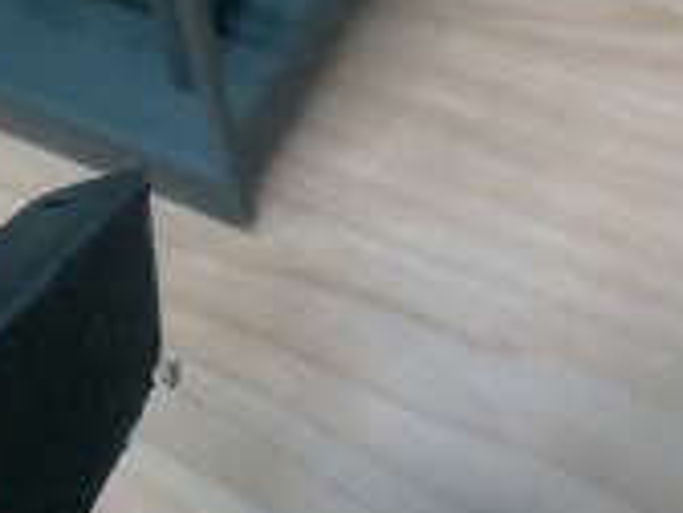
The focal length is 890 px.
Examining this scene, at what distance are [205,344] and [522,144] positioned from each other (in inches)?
2.91

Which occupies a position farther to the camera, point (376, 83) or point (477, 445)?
point (376, 83)

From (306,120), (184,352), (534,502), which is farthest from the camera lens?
(306,120)

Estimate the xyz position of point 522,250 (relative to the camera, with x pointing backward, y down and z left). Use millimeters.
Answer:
(-162, -1, -34)

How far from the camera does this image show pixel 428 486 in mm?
140

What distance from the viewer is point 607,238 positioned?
0.532 ft

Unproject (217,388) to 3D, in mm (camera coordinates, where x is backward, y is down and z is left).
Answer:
(-153, 22, 20)

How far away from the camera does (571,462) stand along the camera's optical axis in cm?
13.9

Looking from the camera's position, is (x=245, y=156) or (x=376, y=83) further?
(x=376, y=83)

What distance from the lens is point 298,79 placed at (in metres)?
0.177

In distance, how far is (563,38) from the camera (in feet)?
0.637

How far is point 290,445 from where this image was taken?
146 millimetres

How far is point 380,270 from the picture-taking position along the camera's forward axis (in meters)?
0.163

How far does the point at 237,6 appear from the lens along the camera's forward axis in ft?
0.569

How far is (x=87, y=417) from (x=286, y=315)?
3.13 inches

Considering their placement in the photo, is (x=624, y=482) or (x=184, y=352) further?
(x=184, y=352)

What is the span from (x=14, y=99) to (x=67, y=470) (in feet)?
0.396

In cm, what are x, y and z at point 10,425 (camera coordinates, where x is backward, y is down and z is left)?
(-6.9, 1.2, 2.4)

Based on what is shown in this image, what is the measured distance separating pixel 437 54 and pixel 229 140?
6.0cm

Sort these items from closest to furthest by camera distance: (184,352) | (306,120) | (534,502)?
(534,502) → (184,352) → (306,120)

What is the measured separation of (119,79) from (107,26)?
0.015 metres

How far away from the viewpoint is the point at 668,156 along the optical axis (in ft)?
0.563

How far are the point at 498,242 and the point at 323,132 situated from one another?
0.149ft
